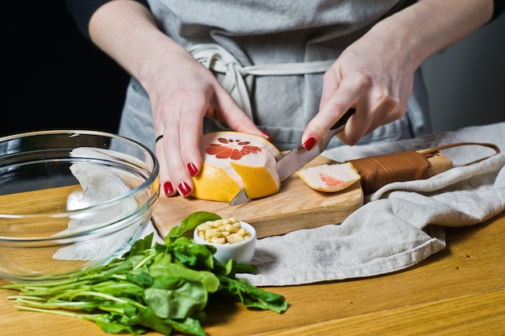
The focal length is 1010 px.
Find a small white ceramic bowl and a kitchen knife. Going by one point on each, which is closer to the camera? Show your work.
Small white ceramic bowl: pixel (235, 248), depth ~ 105.9 cm
Kitchen knife: pixel (299, 157), depth ~ 128.0 cm
Comparison: 105.9 < 128.0
Answer: small white ceramic bowl
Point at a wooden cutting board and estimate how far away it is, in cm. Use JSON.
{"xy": [278, 206], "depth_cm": 121.7}
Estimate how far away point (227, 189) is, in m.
1.22
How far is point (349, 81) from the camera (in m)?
1.31
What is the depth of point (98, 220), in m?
1.04
